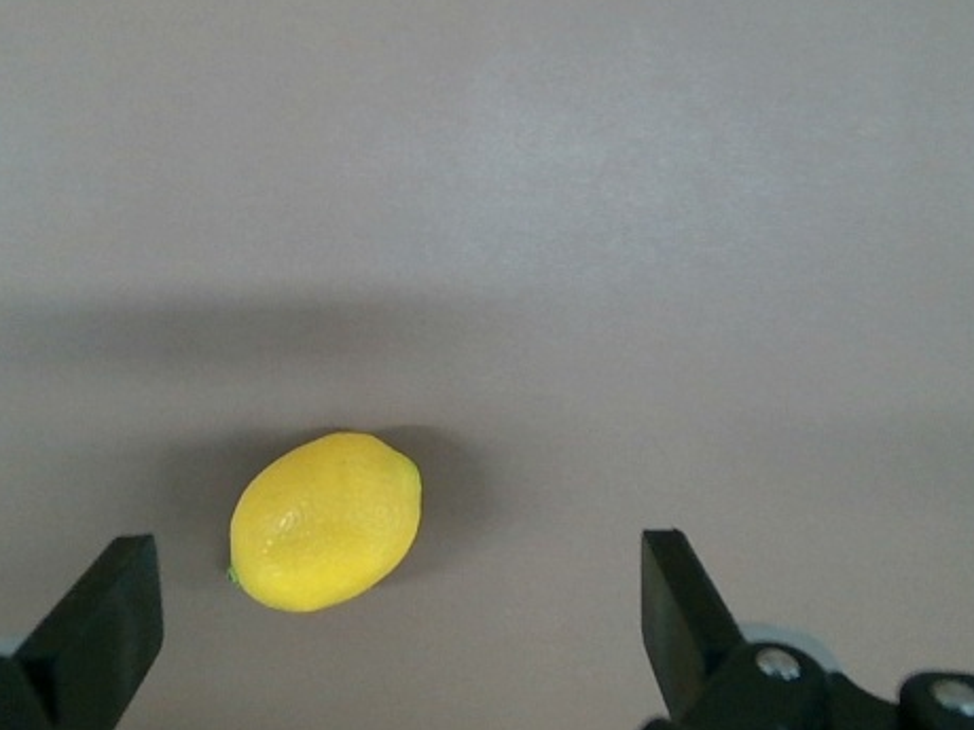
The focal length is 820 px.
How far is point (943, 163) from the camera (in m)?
0.375
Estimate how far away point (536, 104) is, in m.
0.375
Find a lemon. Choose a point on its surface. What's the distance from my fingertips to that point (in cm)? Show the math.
Where the fingertips would meet: at (402, 544), depth ≈ 16.4 cm
Lemon: at (325, 521), depth ≈ 32.1 cm
Ahead = object depth − fingertip depth = 32.1 − 16.4 = 15.7 cm
Right of the fingertips ≈ -4.1 cm
Down from the fingertips ≈ 4.8 cm
Straight-line distance = √(ahead² + right² + down²) = √(15.7² + (-4.1)² + 4.8²) = 16.9 cm
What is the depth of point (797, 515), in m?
0.376
